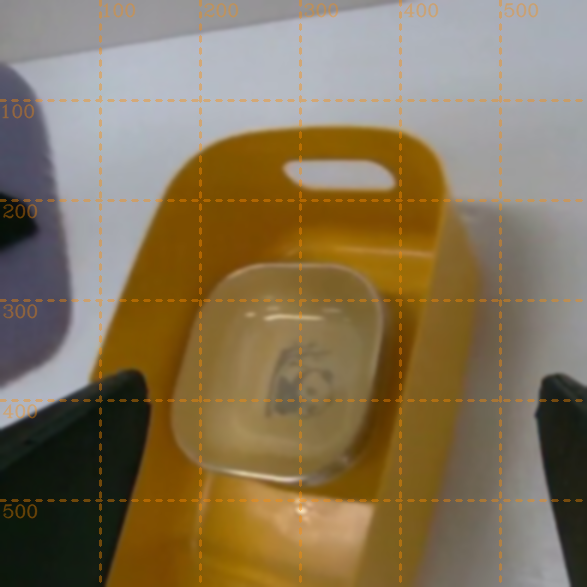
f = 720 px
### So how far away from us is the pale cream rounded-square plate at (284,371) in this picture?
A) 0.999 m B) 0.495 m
B

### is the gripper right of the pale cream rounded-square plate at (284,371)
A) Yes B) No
A

